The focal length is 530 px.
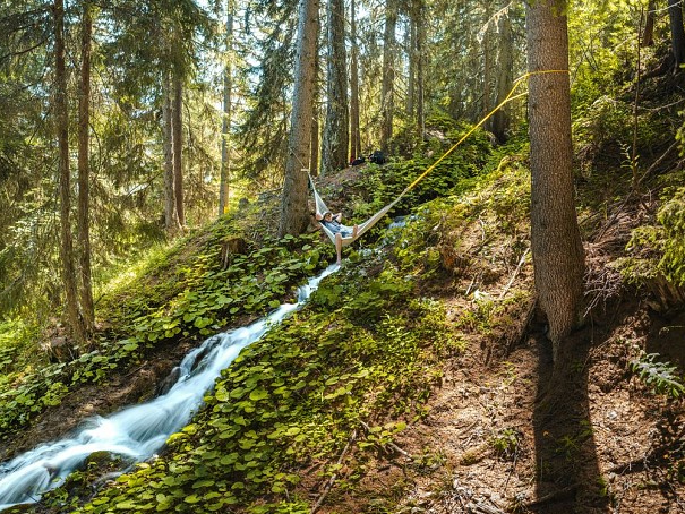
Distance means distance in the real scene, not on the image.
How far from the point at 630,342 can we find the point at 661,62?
3452 mm

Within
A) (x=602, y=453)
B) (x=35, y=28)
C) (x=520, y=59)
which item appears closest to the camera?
(x=602, y=453)

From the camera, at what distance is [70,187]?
7.90m

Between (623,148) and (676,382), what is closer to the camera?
(676,382)

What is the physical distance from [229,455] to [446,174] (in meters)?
7.11

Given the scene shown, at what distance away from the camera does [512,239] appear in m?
5.36

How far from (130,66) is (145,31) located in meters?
0.56

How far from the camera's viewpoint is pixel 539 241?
4203 mm

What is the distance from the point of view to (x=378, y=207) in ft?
29.5

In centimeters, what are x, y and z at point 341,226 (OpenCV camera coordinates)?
(-2, -38, 677)

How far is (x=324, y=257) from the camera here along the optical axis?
790 centimetres

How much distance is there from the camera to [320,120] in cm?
1713

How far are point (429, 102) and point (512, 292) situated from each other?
1559 centimetres

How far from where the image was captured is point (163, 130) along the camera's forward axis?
12462 mm

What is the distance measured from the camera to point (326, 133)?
1149 cm

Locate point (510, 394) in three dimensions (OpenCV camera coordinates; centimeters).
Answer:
(124, 102, 404)

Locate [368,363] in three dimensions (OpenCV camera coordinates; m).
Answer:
(0.23, 0.98, 4.91)

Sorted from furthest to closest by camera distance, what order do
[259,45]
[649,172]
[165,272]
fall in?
[259,45]
[165,272]
[649,172]

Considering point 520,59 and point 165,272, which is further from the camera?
point 520,59

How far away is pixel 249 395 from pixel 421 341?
1.72m

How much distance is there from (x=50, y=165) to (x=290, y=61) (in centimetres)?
551

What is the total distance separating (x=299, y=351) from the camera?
5.51m

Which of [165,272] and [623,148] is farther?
[165,272]
